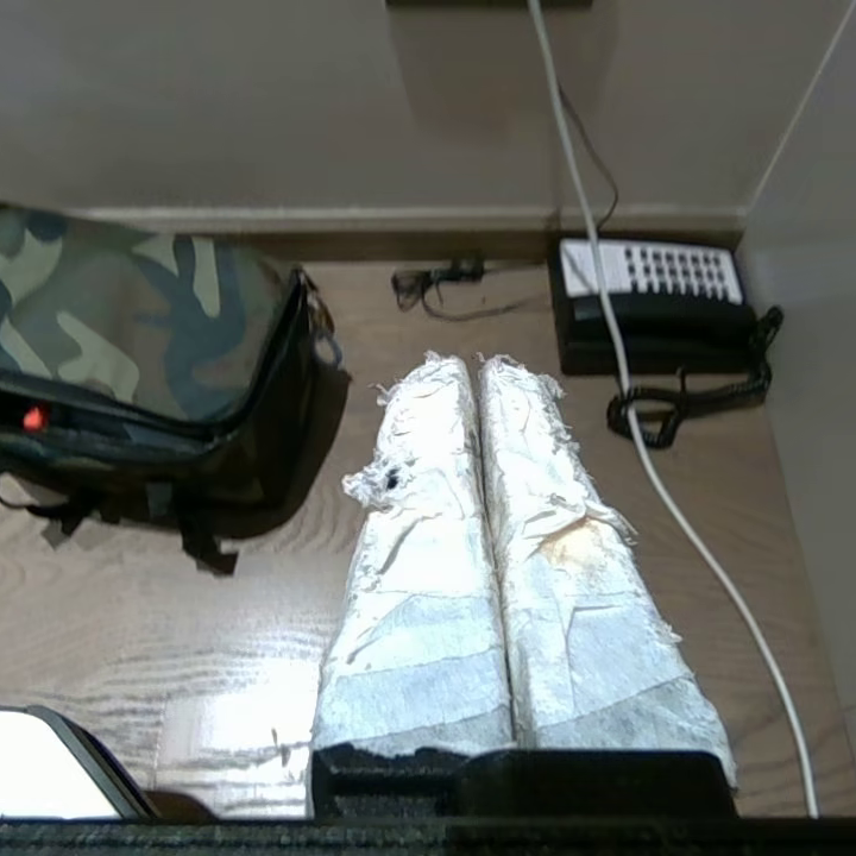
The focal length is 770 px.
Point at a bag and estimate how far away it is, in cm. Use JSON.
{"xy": [107, 310], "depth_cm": 67.0}
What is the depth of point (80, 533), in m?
0.765
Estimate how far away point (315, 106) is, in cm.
74.4
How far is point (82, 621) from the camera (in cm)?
72.3
